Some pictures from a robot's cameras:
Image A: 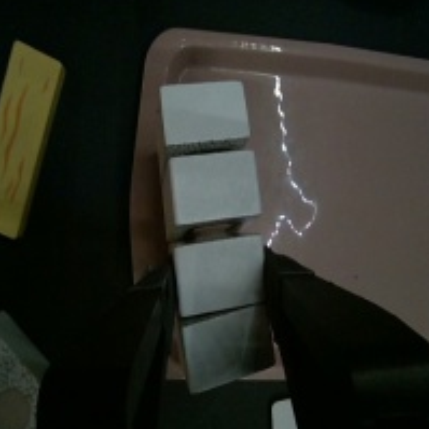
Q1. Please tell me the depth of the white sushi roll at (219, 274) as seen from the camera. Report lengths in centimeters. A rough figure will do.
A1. 13 centimetres.

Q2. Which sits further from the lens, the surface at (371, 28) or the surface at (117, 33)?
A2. The surface at (371, 28).

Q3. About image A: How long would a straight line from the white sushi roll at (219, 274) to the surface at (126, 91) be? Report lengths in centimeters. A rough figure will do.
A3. 12 centimetres.

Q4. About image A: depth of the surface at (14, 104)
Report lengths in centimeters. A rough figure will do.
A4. 18 centimetres.

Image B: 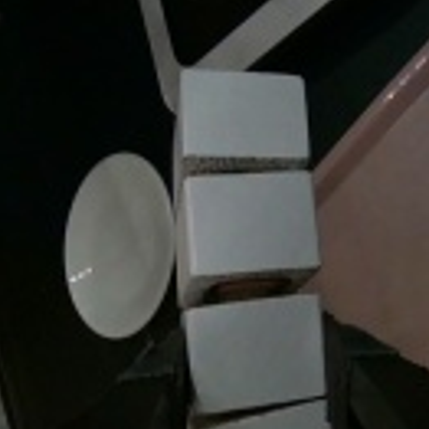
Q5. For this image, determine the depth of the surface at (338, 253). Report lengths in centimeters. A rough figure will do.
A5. 30 centimetres.

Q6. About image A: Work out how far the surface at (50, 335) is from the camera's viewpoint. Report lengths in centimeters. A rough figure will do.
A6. 19 centimetres.

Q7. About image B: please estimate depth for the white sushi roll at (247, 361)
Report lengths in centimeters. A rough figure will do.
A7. 13 centimetres.

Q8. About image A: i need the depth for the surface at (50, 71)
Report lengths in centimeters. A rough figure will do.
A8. 18 centimetres.

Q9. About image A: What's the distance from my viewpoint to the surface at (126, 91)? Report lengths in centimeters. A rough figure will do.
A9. 20 centimetres.

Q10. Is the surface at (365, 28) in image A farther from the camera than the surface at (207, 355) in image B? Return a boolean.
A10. True

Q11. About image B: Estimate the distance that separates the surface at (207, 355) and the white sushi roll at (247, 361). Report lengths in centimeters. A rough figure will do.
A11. 1 centimetre.

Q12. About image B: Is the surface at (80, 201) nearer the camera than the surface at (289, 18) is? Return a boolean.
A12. False

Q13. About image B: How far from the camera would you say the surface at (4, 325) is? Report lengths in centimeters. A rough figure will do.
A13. 46 centimetres.

